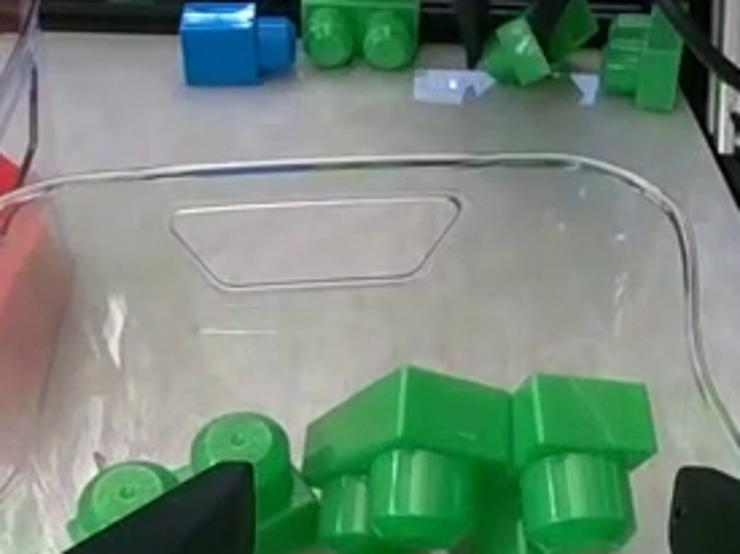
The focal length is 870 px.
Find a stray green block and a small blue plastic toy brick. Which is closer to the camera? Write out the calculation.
Stray green block: pixel (579, 415), depth ~ 22.1 cm
Small blue plastic toy brick: pixel (238, 41), depth ~ 44.8 cm
Depths: 22.1 < 44.8
Closer to the camera: stray green block
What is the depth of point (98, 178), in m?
0.395
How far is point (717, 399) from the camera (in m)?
0.313
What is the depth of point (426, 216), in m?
0.386
